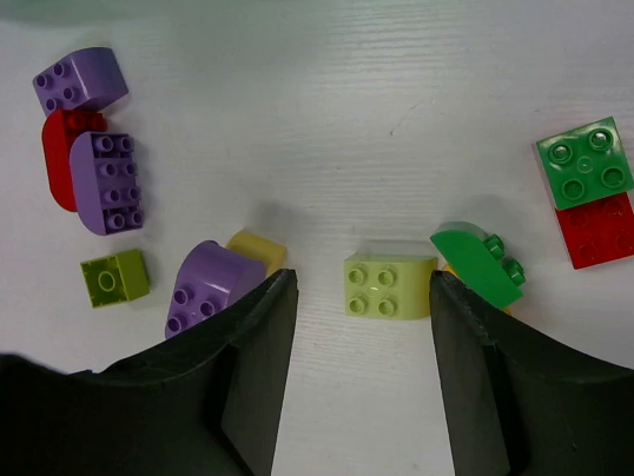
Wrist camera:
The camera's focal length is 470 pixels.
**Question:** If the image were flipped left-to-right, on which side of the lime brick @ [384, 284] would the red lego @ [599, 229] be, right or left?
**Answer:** left

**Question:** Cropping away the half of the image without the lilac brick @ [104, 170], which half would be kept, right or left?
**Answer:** left

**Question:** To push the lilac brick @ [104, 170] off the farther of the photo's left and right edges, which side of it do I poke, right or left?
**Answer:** left

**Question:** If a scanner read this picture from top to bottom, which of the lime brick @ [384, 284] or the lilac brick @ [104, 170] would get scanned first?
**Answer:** the lilac brick

